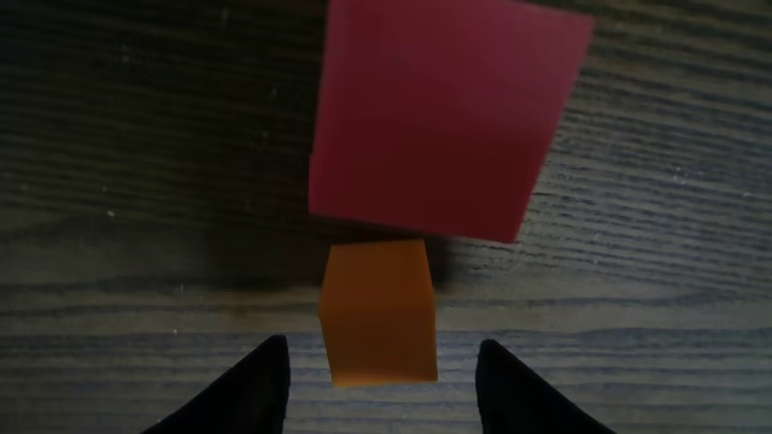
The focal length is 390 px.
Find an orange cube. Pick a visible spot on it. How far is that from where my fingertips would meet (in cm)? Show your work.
Where the fingertips would meet: pixel (378, 362), depth ≈ 9.6 cm
Orange cube: pixel (379, 310), depth ≈ 8.5 cm
Ahead = object depth - fingertip depth = 8.5 - 9.6 = -1.1 cm
Right of the fingertips ≈ 0.0 cm
Down from the fingertips ≈ -1.6 cm
Total distance = sqrt(ahead^2 + right^2 + down^2) = sqrt((-1.1)^2 + 0.0^2 + (-1.6)^2) = 1.9 cm
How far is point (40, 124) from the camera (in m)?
0.093
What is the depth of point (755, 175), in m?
0.099
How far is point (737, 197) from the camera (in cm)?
10.1
